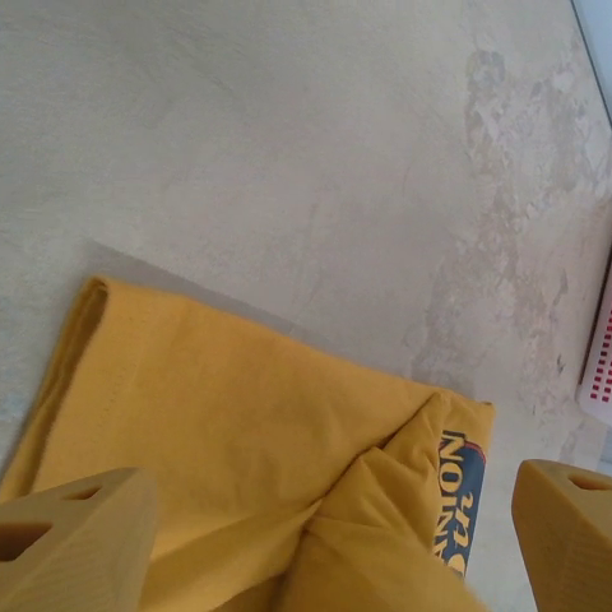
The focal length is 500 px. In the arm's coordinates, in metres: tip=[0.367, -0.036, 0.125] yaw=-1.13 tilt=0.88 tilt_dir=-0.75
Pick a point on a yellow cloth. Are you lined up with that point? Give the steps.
Yellow cloth: at (292, 455)
Spot straight below the gripper: (97, 375)
Error right in the picture ≈ 0.089 m
Error up in the picture ≈ -0.061 m
Picture right, in the arm's axes = (cos(yaw), sin(yaw)) = (cos(-1.13), sin(-1.13)) = (0.427, -0.904)
Picture up, in the arm's axes = (-sin(yaw), cos(yaw)) = (0.904, 0.427)
Move = error right × picture right + error up × picture up = 0.089 × (0.427, -0.904) + (-0.061) × (0.904, 0.427) = (-0.017, -0.107) m
New position = tip + move = (0.367, -0.036) + (-0.017, -0.107) = (0.350, -0.143) m
Length of the move = √((-0.017)² + (-0.107)²) = 0.108 m
Lined up (within 0.02 m)? 0.108 ≥ 0.02, so no
